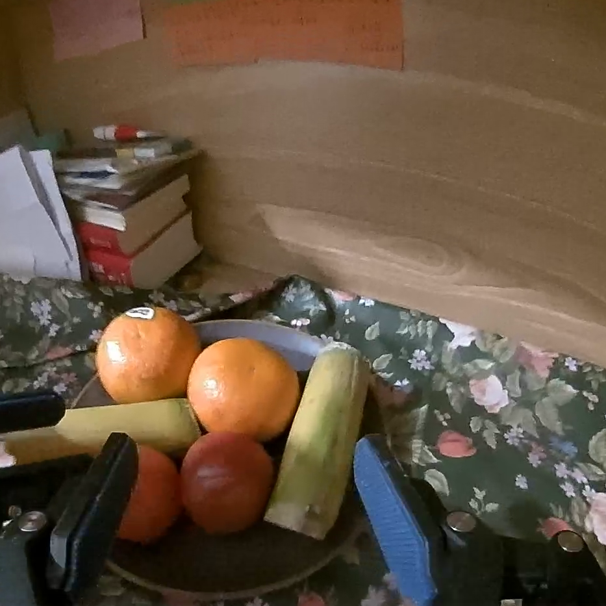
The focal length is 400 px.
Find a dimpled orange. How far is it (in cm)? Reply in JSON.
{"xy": [242, 386], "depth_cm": 20.7}
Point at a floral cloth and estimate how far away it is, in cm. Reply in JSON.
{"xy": [542, 441], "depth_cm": 22.1}
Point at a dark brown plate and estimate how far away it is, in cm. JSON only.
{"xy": [260, 559], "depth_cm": 17.2}
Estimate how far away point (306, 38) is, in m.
0.235
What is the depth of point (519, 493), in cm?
18.5
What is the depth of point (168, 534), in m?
0.188
